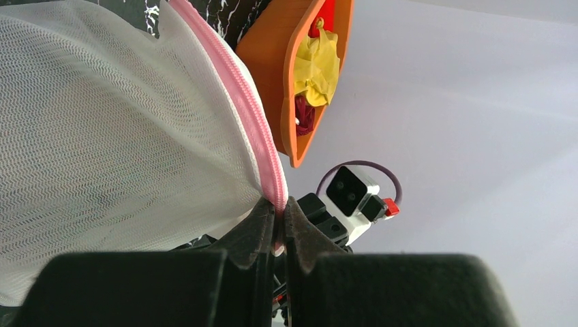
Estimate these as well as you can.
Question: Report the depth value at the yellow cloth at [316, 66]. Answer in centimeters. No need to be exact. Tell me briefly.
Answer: The yellow cloth at [316, 66] appears at a camera distance of 56 centimeters.

